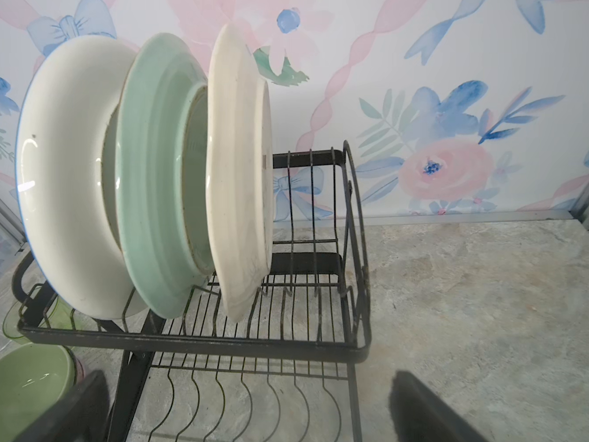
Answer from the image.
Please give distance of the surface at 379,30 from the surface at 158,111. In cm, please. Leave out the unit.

36.3

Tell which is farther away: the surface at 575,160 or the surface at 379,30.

surface at 575,160

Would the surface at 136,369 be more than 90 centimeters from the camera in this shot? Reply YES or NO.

NO

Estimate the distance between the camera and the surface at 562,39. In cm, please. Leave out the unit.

42.6

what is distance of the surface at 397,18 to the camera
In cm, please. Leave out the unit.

40.3

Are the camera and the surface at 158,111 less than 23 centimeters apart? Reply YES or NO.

YES

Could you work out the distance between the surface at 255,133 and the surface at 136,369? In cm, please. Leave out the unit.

36.7

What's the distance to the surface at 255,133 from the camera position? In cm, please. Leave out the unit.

16.3

